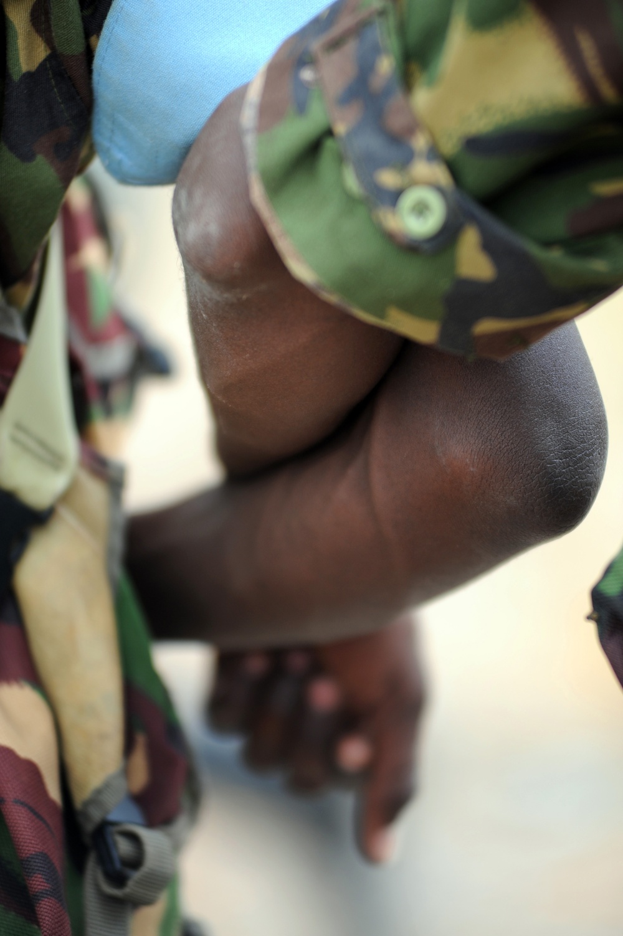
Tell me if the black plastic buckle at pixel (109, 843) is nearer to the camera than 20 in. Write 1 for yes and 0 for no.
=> 0
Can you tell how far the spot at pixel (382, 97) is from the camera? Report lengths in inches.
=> ~19.3 in
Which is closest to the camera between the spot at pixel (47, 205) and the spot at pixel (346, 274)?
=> the spot at pixel (346, 274)
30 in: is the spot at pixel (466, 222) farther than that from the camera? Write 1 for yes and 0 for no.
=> 0
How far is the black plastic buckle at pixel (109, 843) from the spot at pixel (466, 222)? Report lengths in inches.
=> ~13.5 in
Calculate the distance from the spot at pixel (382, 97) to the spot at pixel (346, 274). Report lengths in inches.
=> ~2.6 in
